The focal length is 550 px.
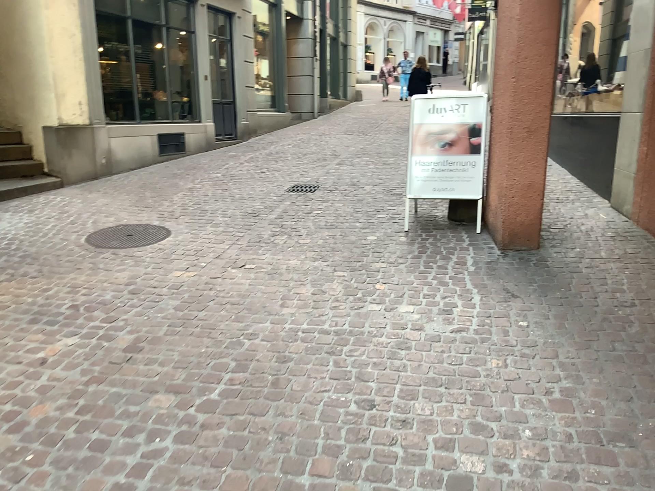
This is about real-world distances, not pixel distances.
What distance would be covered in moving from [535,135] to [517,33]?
0.71 metres

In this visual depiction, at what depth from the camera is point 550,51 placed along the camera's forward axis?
3.77 m

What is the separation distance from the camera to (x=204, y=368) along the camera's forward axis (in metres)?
2.74

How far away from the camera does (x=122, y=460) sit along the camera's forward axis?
6.93 feet

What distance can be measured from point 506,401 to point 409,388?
16.5 inches

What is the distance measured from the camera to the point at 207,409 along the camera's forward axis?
94.5 inches

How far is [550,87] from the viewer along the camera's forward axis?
3.85 meters

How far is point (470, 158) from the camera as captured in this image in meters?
4.57

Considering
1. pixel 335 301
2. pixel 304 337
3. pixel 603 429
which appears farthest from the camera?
pixel 335 301

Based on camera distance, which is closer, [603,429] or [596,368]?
[603,429]

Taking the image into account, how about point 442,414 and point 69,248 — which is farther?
point 69,248

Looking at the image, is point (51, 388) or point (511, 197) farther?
point (511, 197)

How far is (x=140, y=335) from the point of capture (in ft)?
10.3

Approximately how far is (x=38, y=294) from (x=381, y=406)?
2.64 meters

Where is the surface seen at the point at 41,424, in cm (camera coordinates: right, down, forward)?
(-121, 77, 236)

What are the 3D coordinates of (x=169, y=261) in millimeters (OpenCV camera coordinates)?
(-1226, 121, 4363)

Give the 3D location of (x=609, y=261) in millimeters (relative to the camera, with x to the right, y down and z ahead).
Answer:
(2028, 107, 3852)

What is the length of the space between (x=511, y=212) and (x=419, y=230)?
910mm

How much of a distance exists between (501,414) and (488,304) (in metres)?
1.10

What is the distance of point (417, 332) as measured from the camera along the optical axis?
299cm

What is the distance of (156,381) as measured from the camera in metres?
2.65

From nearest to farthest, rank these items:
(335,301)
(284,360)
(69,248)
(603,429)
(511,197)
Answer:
(603,429)
(284,360)
(335,301)
(511,197)
(69,248)

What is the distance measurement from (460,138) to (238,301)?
2.37 m
